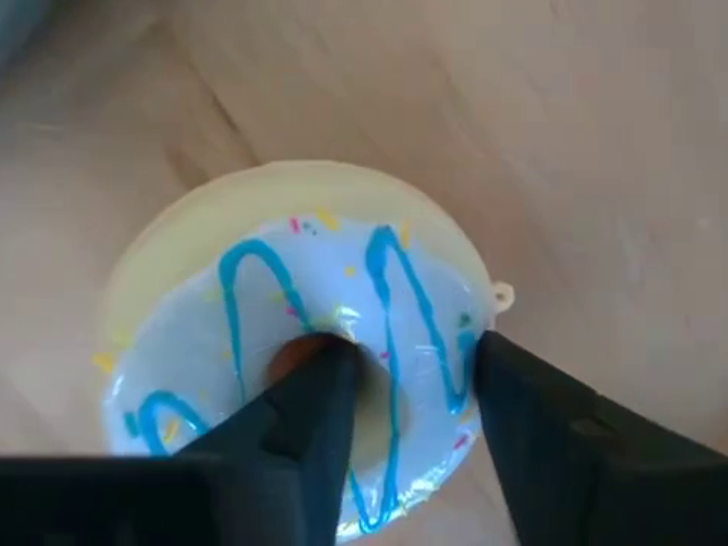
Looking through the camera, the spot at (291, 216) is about 3.3 inches away.
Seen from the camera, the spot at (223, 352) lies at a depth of 3.4 inches.
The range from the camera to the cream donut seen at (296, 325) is 3.4 inches.
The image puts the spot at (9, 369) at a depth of 4.9 inches.
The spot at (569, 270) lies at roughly 4.3 inches from the camera.
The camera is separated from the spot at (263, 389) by 3.6 inches.
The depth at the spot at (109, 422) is 3.7 inches.
